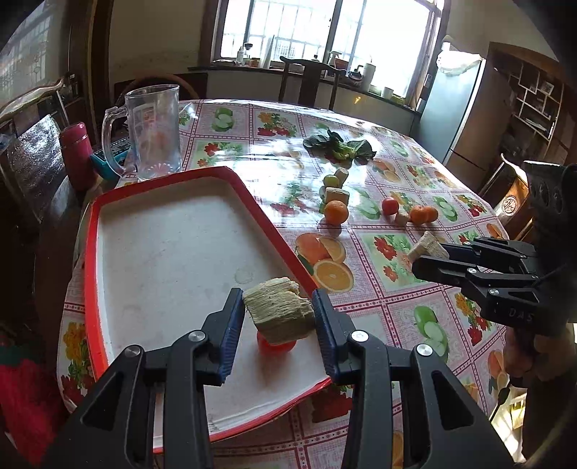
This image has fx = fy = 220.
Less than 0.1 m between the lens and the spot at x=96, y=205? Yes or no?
no

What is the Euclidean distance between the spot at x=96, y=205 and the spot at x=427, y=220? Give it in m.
roughly 0.547 m

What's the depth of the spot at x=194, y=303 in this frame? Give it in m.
roughly 0.192 m

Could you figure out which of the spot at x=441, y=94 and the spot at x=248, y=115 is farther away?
the spot at x=441, y=94

